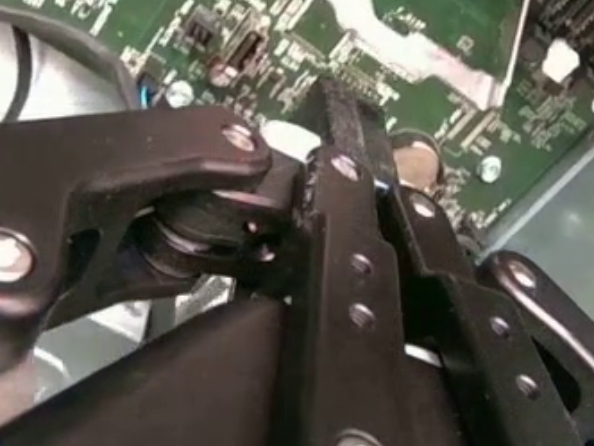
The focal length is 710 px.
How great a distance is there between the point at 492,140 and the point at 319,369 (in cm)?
17.1

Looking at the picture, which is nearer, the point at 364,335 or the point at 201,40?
the point at 364,335

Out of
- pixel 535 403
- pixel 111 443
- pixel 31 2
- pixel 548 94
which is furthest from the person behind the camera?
pixel 548 94

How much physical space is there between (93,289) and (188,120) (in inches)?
1.14

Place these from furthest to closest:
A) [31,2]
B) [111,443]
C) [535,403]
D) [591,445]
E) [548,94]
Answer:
[548,94]
[31,2]
[591,445]
[535,403]
[111,443]

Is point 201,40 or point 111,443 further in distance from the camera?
point 201,40

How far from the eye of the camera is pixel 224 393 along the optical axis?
0.07 m

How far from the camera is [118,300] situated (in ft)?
0.35

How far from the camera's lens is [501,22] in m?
0.20

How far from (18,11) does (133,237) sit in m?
0.11

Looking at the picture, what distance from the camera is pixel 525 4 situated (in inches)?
7.77

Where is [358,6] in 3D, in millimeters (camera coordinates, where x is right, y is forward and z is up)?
(18, 201, 63)

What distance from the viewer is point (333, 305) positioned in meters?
0.08

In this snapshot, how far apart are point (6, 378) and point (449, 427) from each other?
0.161ft

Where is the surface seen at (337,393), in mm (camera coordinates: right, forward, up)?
(4, 71, -16)

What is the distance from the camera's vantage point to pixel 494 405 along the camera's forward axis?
0.08m

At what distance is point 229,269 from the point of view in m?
0.11

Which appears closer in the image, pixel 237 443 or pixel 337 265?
pixel 237 443

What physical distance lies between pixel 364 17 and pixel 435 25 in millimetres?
22

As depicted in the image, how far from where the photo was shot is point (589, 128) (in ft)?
0.74

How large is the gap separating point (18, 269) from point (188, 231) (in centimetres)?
4.3

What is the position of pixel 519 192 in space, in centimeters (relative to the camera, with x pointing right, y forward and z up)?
(7.5, 23.9, 1.0)

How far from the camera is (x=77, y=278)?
0.10 metres
